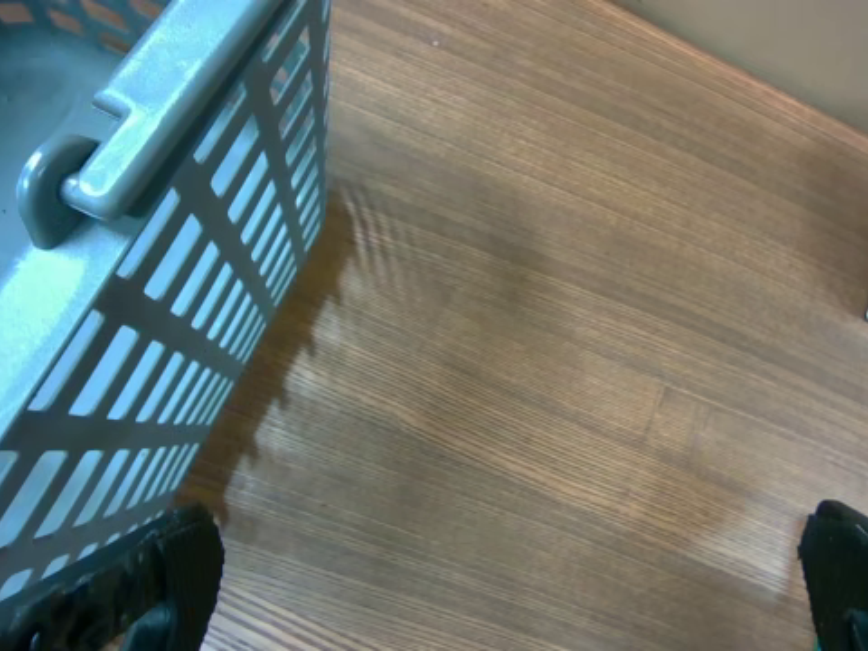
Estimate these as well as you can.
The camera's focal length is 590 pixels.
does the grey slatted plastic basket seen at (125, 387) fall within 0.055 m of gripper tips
No.
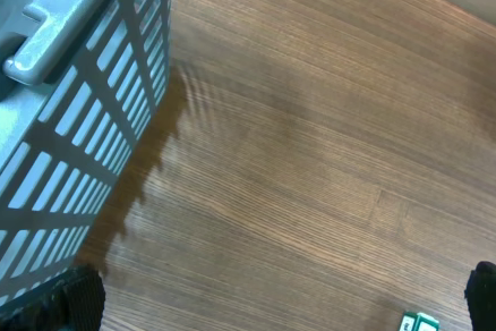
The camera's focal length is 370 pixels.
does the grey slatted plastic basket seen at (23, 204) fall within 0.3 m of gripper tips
Yes.
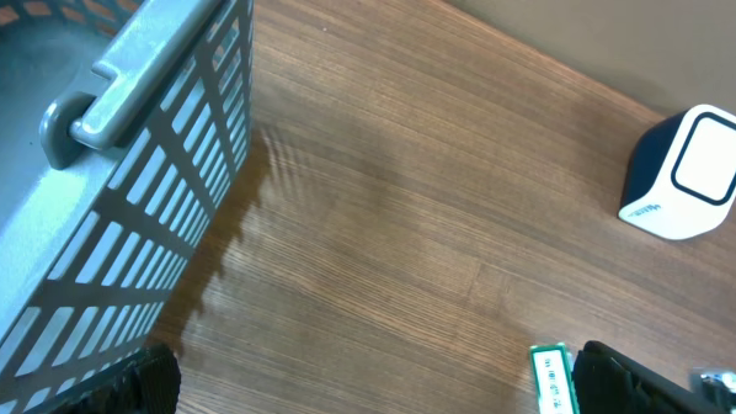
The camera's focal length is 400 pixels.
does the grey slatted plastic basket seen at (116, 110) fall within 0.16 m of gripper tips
Yes.
